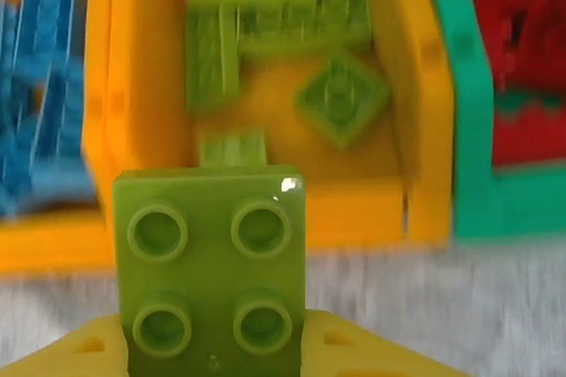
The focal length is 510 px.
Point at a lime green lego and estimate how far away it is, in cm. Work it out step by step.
Location: (210, 240)
Edge pixels: (121, 316), (303, 316)
Size in the image = 303 - 121 = 182 px
True size ≈ 2.9 cm
Distance from the camera = focal length * true size / size in the image = 510 * 2.9 / 182 = 8.1 cm
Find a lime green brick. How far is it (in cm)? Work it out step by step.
Location: (236, 148)
Edge pixels: (200, 152), (265, 147)
Size in the image = sqrt((265 - 200)^2 + (152 - 147)^2) = 65 px
True size ≈ 3.1 cm
Distance from the camera = focal length * true size / size in the image = 510 * 3.1 / 65 = 24.3 cm
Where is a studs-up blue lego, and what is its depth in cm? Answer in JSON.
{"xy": [24, 164], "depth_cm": 24.0}
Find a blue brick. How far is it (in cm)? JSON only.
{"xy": [53, 15], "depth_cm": 26.3}
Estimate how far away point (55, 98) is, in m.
0.241
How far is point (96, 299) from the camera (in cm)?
25.6
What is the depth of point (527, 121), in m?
0.193
